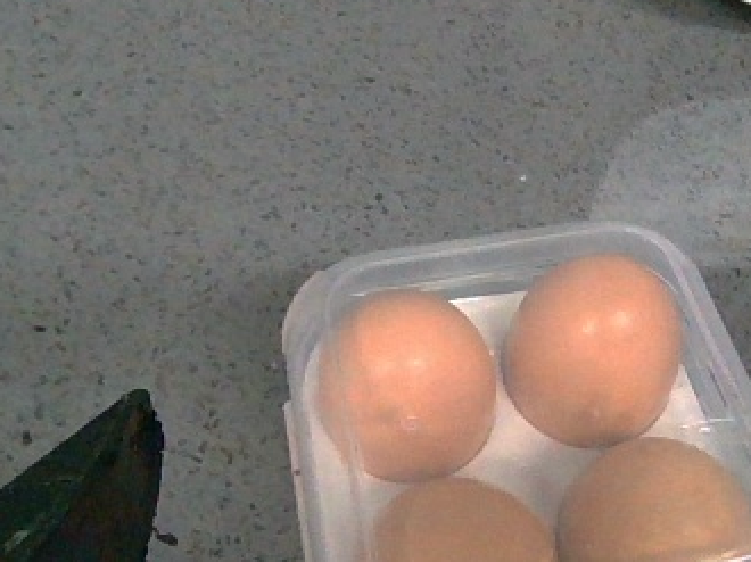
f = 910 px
1. State the lateral offset of the egg seen at x=595, y=340 with respect to the gripper tips.
[a] 1 inch to the right
[b] 1 inch to the left
[a]
2. How far forward of the tool tip is the egg seen at x=595, y=340, along the tool axis?
[a] 2 inches
[b] 4 inches
[b]
